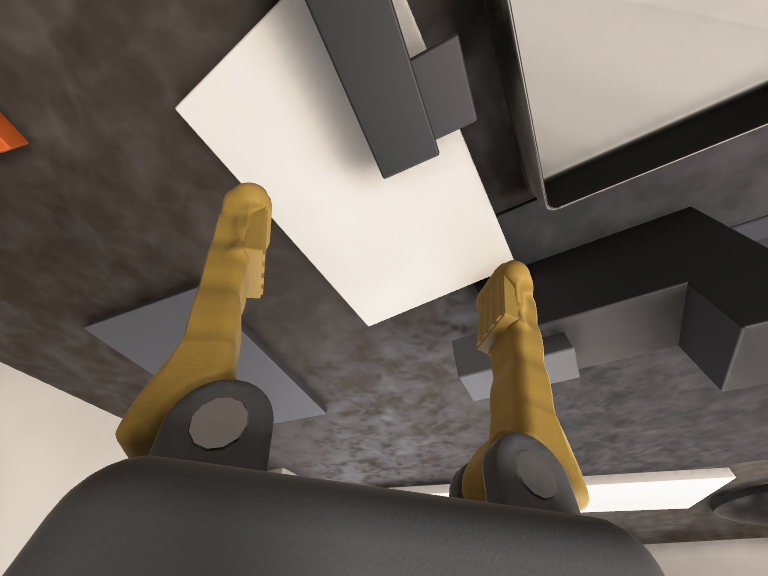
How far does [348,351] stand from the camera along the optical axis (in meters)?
0.47

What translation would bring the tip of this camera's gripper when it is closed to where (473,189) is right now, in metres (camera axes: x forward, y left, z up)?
(0.144, -0.084, 0.076)

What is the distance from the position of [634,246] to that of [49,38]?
1.755 ft

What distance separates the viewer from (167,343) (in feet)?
1.46

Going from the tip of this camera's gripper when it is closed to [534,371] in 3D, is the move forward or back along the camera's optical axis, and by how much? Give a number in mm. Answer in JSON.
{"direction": "back", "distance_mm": 45}

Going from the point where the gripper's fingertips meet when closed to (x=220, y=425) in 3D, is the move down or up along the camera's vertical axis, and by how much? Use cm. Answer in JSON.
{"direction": "down", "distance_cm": 4.1}

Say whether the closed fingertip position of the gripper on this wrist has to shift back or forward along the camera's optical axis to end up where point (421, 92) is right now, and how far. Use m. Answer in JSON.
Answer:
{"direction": "forward", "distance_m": 0.055}

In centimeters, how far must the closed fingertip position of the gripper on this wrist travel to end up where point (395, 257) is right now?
19.5

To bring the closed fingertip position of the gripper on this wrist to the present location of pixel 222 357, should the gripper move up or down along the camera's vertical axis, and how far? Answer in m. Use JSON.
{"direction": "down", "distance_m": 0.032}

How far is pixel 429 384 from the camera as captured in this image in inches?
20.38

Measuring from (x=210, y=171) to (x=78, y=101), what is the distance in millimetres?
112

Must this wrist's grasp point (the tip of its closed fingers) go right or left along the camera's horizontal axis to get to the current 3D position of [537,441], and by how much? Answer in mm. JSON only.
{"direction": "right", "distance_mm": 35}

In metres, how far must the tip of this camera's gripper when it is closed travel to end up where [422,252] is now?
0.19

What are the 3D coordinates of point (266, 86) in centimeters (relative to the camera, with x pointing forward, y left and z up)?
(23.6, 9.5, 16.2)

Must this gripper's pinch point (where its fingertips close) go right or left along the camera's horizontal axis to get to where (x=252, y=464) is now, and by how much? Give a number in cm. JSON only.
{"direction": "left", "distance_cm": 2.3}

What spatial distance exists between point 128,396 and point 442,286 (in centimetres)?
65.2

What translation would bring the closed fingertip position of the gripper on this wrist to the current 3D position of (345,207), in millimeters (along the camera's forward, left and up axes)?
(161, 40, 64)

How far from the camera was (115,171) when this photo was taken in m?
0.29

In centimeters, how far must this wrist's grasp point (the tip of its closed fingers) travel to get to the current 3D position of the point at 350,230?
18.5

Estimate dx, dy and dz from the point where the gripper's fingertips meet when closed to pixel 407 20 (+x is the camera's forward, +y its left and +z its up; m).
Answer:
(0.073, -0.016, 0.173)
